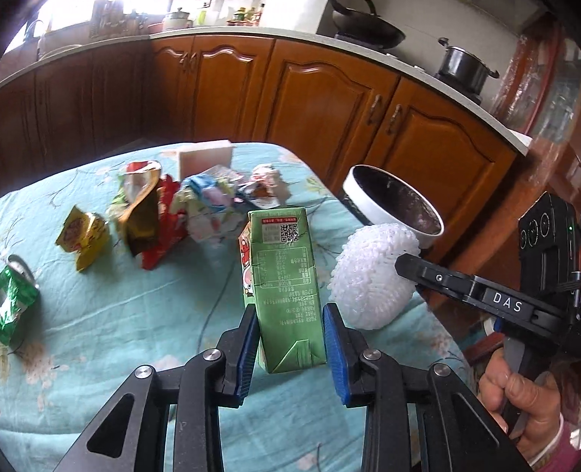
the surface at column 302, row 65 further than 300 mm from cam
Return a boolean. -> true
Find the white box. Give the pixel, then the depth in mm. It may not be in the frame, in which case answer "can't see it". -> column 206, row 157, 282 mm
Give a pixel on the tabletop, and its distance along the optical axis in mm. It may not be in the frame, in which case answer "can't see it". -> column 116, row 325, 150 mm
Quick one: depth of the green carton? In mm, please. It may not be in the frame, in which case answer "can't see it". -> approx. 116 mm
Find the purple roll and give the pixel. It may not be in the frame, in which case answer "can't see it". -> can't see it
